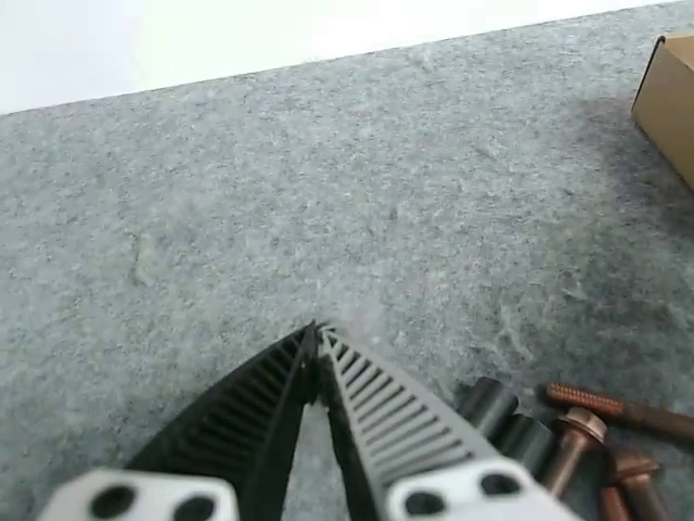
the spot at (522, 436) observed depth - 7 in
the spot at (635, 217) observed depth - 10 in
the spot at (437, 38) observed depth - 16 in
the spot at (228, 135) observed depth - 14 in
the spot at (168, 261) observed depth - 11 in
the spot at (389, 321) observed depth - 9 in
